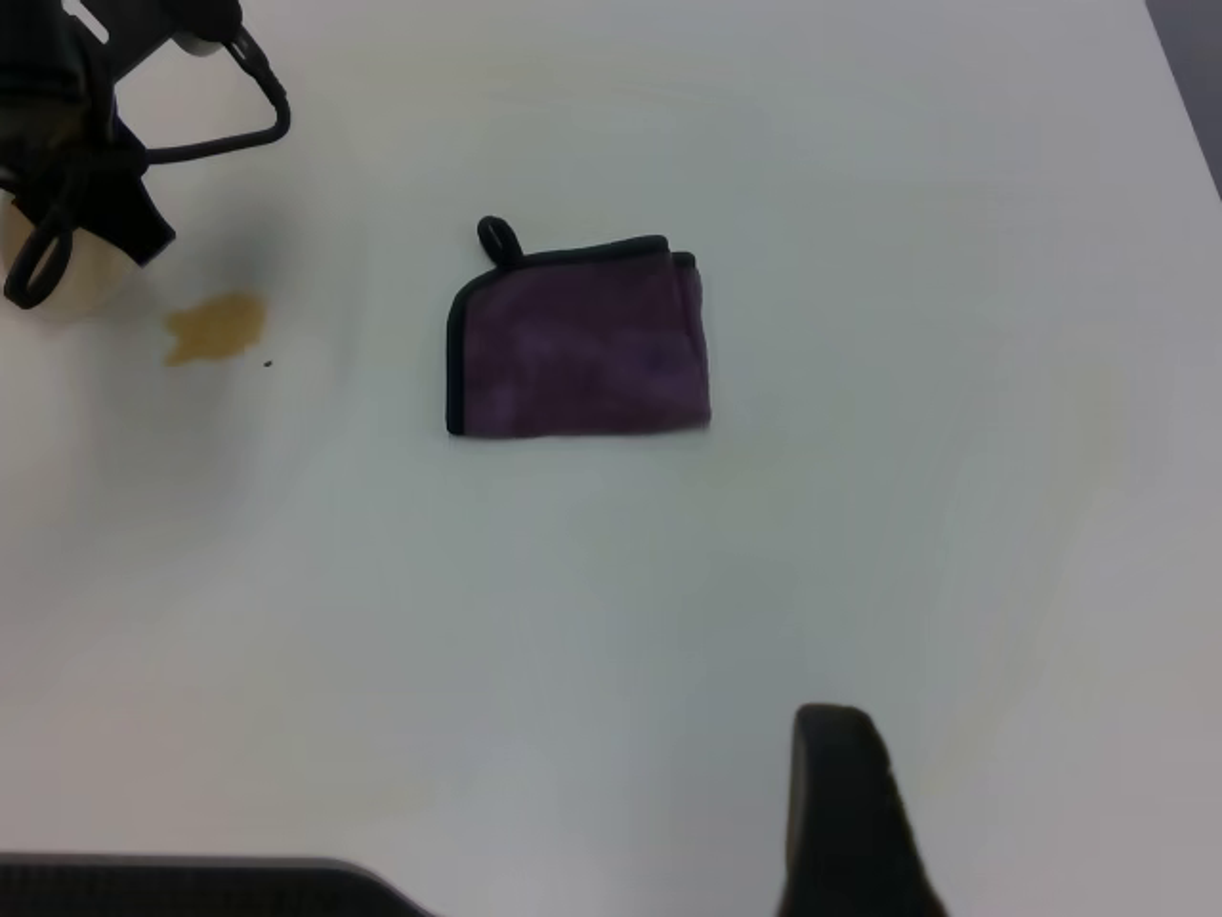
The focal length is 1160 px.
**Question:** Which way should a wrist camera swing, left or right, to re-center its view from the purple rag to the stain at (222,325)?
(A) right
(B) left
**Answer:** B

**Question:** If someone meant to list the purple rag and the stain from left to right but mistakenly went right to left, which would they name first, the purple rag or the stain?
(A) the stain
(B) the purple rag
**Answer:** B

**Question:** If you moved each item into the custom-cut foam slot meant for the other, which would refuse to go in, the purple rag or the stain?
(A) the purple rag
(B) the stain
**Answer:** A

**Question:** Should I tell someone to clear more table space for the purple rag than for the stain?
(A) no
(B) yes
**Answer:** B

